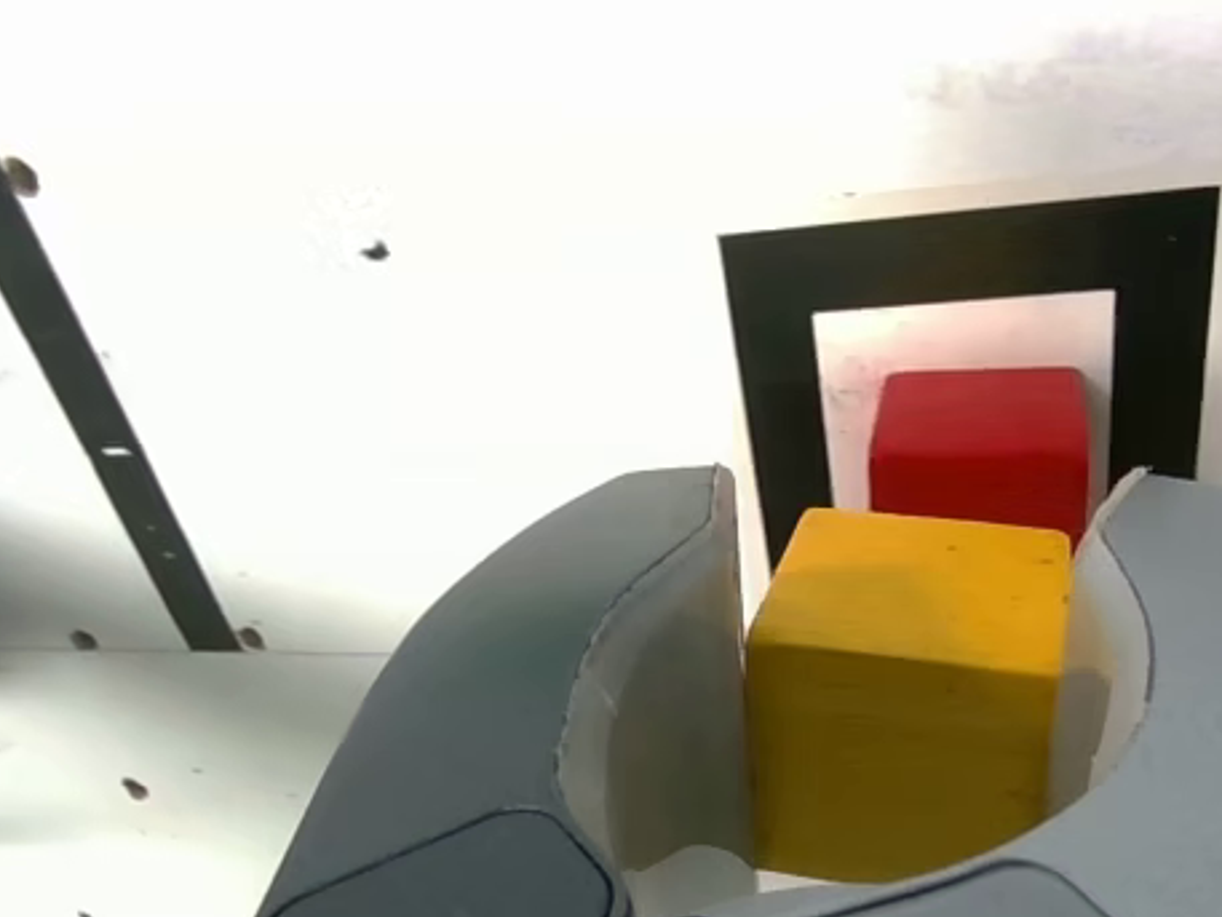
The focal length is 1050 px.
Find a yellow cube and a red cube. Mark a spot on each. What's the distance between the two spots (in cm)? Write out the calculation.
Yellow cube: at (873, 699), depth ≈ 12.0 cm
Red cube: at (974, 445), depth ≈ 19.2 cm
Offset across the image ≈ 4.8 cm
Depth offset = 19.2 - 12.0 = 7.2 cm
Straight-line distance = √(offset across the image² + depth offset²) = √(4.8² + 7.2²) = 8.7 cm
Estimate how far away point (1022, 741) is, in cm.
11.7
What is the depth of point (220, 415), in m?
0.272
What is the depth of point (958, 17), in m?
0.188
